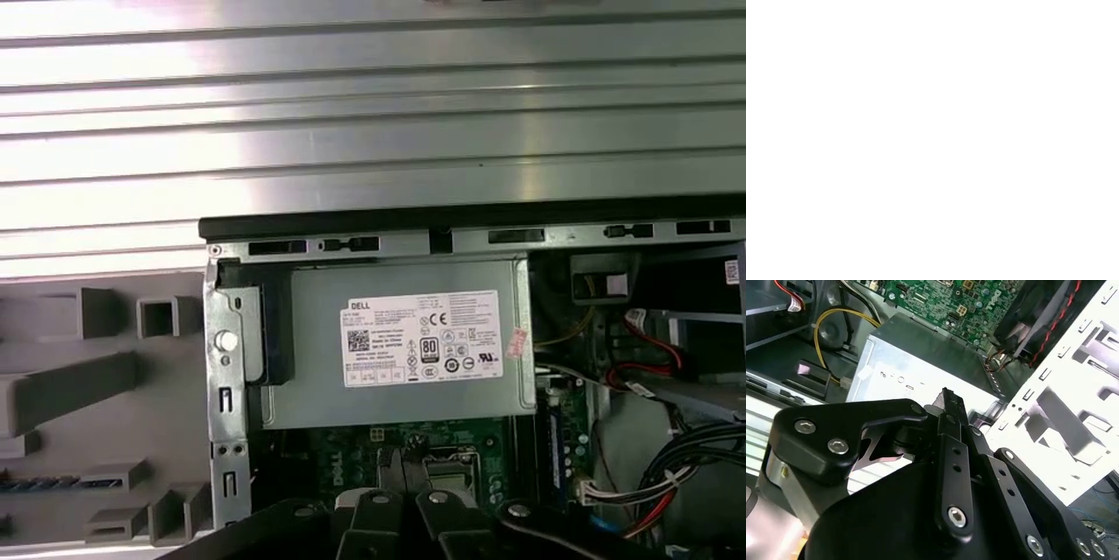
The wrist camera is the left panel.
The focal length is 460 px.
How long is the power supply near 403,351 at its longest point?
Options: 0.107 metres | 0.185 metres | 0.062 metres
0.107 metres

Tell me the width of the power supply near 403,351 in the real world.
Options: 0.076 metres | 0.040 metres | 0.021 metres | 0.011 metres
0.076 metres

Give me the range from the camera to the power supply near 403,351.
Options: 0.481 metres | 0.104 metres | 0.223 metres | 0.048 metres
0.223 metres

